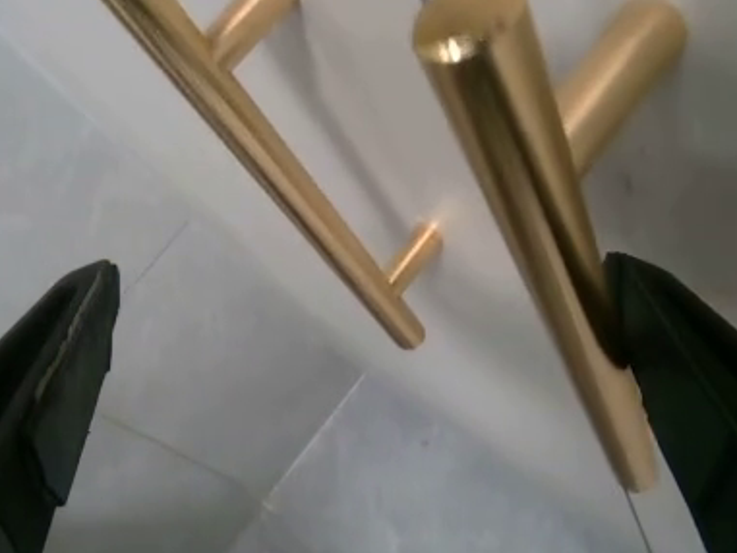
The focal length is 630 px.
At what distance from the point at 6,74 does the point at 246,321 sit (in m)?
0.328

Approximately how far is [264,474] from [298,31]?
721mm

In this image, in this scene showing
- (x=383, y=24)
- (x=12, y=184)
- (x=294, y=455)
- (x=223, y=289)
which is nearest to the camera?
(x=383, y=24)

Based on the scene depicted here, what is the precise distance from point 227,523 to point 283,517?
0.101 meters

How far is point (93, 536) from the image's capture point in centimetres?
65.8

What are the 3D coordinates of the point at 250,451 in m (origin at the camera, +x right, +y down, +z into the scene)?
(-0.144, 0.214, 0.759)

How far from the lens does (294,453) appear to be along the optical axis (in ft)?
2.675

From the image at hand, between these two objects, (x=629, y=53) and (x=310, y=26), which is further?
(x=310, y=26)

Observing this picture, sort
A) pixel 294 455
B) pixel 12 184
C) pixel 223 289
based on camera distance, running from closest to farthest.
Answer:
pixel 12 184
pixel 223 289
pixel 294 455

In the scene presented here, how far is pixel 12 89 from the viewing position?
17.40 inches

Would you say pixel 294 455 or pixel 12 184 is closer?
pixel 12 184

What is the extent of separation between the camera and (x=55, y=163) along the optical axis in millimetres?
480

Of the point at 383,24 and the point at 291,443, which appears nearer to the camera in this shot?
the point at 383,24

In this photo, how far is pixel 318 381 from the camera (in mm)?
782

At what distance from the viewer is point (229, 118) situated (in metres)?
0.138

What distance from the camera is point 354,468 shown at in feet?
2.735

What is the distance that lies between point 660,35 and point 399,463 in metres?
0.762

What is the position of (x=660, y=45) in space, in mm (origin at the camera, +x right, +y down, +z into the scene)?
(42, -34, 96)

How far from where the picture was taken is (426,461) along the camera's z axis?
0.788 meters

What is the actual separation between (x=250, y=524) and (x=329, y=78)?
0.781m

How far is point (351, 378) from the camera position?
83.5 cm

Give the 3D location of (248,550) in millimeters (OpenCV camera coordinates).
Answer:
(-169, 387, 872)

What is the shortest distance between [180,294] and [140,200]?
0.354 ft
